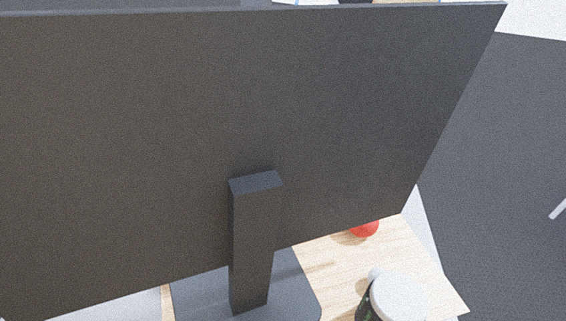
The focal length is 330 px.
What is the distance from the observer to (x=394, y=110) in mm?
386

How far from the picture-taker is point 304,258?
612 mm

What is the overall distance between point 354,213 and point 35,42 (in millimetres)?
426

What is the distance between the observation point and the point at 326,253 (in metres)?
0.62

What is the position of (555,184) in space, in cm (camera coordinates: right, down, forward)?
(178.4, 15.5, 218.3)

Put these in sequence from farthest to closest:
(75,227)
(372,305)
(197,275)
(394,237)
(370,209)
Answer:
(394,237)
(197,275)
(370,209)
(372,305)
(75,227)

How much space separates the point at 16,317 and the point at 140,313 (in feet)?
0.58

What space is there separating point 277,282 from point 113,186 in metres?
0.35

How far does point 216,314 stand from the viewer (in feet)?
1.67

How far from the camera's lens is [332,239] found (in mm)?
649

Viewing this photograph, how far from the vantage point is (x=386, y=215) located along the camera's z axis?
550mm

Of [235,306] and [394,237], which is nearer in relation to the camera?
[235,306]

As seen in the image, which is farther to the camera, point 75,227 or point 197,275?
point 197,275

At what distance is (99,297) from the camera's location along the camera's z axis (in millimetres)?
397

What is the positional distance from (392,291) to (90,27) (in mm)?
468

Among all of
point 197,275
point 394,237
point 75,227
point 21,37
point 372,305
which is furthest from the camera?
point 394,237

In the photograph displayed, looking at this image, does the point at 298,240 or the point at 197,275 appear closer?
the point at 298,240

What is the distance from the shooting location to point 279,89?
0.30m

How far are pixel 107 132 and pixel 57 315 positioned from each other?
10.50 inches

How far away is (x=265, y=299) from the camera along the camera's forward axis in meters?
0.52

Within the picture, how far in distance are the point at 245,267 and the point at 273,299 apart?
0.462 feet

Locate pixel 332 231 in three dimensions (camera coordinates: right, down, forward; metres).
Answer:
(0.075, 0.108, 0.513)

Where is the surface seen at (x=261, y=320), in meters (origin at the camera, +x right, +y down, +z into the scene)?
(-0.032, 0.245, 0.510)
